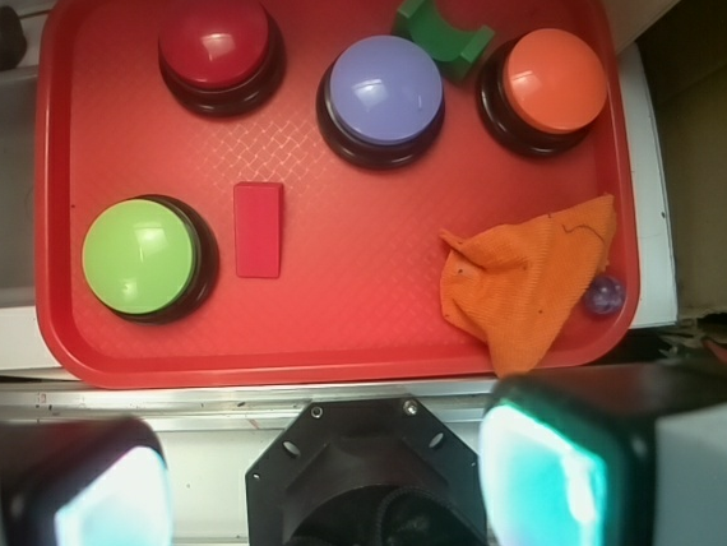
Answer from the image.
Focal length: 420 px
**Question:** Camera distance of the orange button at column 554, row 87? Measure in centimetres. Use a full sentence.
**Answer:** Judging by eye, the orange button at column 554, row 87 is 27.8 cm from the camera.

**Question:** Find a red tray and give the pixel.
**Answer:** column 327, row 338

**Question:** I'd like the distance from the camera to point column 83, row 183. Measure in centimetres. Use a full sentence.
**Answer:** In this image, the depth of point column 83, row 183 is roughly 28.4 cm.

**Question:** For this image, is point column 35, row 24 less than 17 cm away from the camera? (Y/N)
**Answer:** N

